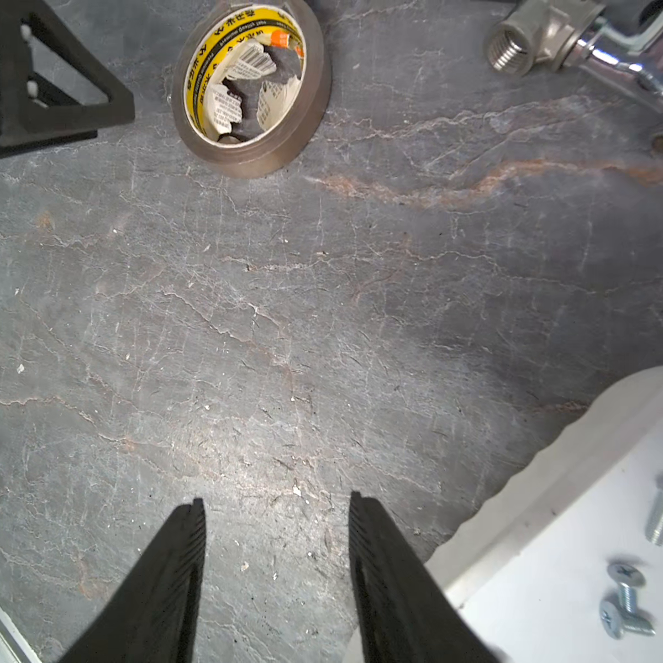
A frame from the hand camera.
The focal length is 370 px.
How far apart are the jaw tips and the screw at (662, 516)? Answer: 6.7 inches.
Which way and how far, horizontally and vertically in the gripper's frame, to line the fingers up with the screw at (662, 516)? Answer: Right: 6.2 inches, down: 1.9 inches.
